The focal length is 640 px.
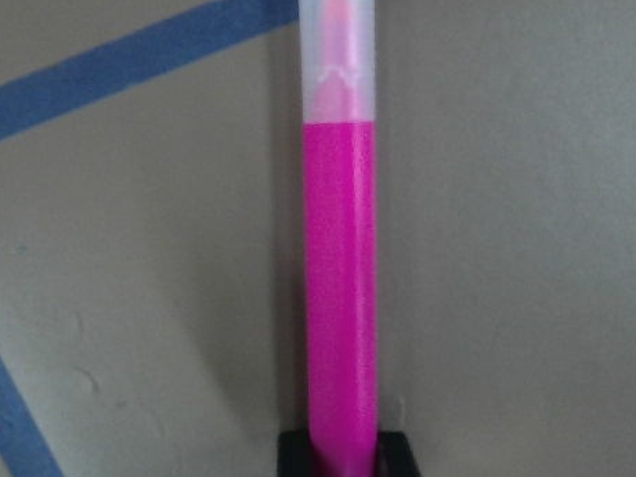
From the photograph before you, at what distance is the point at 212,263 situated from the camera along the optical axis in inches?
5.84

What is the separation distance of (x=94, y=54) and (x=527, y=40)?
9.9cm

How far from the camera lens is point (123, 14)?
13.6 centimetres

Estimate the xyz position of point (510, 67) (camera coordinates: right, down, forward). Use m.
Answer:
(0.045, -0.040, 0.153)

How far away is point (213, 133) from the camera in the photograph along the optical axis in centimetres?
14.3

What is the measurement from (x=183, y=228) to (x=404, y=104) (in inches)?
2.31

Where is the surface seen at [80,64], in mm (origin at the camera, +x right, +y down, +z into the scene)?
(-51, -37, 136)

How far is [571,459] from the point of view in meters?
0.175

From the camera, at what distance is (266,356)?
0.506 feet

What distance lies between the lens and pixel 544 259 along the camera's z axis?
0.163 metres

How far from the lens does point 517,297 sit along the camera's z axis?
164mm

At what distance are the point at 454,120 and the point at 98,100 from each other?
8.1cm

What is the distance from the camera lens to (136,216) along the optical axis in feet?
0.471

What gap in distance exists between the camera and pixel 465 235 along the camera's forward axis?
0.520 ft

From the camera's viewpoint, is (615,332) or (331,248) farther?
(615,332)

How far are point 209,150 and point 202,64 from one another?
0.019m

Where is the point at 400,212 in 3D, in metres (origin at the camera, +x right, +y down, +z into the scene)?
(0.020, -0.006, 0.155)

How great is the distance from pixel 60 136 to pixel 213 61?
0.037 m

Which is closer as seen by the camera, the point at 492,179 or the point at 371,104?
the point at 371,104

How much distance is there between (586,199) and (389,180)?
2.01 inches
